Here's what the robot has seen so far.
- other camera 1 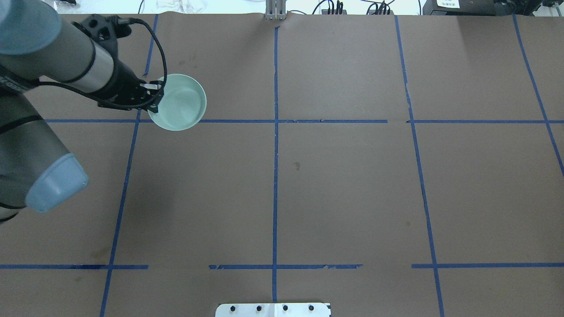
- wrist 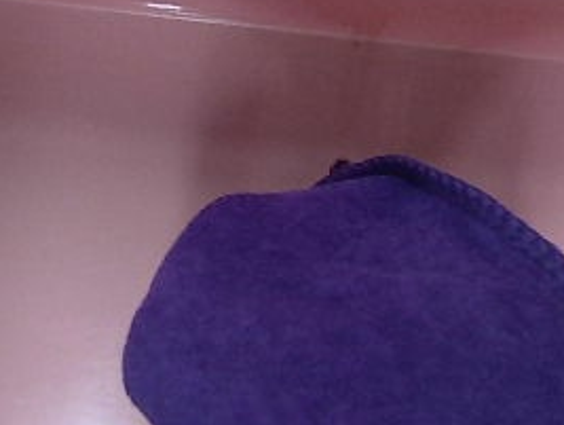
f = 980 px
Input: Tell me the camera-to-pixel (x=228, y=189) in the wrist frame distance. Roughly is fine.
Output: About 326 mm.
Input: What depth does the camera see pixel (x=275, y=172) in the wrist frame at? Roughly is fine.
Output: It's 326 mm away.
